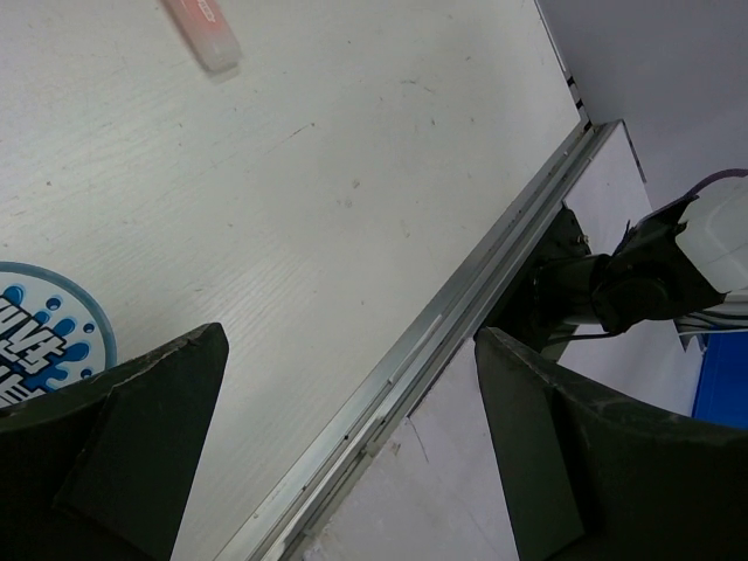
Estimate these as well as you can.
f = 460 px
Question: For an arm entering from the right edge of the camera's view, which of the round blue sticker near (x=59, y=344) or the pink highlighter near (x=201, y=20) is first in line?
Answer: the pink highlighter

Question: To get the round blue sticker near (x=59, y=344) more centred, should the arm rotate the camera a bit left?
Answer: yes

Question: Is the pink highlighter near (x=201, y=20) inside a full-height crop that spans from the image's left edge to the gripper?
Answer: yes

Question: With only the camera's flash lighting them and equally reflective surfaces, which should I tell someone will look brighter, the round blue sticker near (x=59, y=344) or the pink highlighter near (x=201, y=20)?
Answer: the round blue sticker

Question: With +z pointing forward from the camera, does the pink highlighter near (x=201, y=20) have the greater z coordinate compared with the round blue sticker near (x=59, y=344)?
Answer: yes

